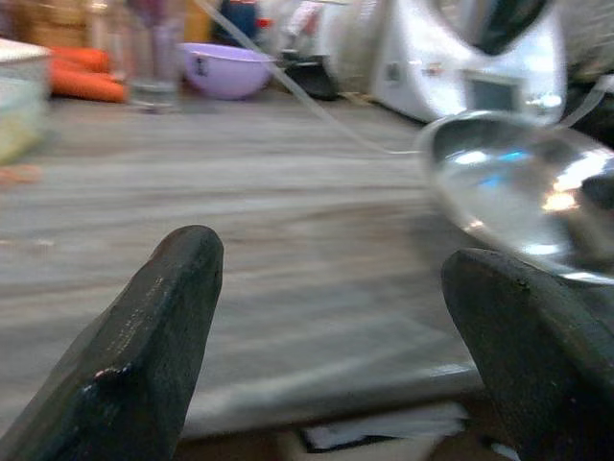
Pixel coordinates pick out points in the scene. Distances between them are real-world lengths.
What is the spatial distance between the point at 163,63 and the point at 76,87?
0.353 ft

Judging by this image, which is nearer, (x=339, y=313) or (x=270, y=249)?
(x=339, y=313)

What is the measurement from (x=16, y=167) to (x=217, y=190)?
14.8 centimetres

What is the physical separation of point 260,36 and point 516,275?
677mm

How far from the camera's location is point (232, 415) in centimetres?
14.4

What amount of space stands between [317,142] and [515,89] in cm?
37.1

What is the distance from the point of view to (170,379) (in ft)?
0.219

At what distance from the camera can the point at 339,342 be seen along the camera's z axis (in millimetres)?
181

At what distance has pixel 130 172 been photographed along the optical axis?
311mm

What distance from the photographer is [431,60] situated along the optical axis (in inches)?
22.47

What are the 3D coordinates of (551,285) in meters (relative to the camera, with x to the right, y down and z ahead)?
(0.046, 0.011, 0.076)

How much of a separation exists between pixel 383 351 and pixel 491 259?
0.105 metres

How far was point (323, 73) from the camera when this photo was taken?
683mm

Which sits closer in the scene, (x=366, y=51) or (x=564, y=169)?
(x=564, y=169)

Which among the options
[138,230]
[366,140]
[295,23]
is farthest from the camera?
[295,23]

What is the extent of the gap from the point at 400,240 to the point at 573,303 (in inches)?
7.96

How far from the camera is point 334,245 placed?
0.255 m

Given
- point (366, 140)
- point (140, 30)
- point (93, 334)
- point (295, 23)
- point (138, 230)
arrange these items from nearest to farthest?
point (93, 334) < point (138, 230) < point (140, 30) < point (366, 140) < point (295, 23)

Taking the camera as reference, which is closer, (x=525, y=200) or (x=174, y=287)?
(x=174, y=287)

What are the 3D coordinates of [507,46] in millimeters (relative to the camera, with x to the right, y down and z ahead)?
(308, -289, 612)

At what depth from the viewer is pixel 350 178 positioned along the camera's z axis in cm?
36.5

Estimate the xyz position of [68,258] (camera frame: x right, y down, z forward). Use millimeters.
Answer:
(-130, 15, 206)

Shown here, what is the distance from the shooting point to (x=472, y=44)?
607mm
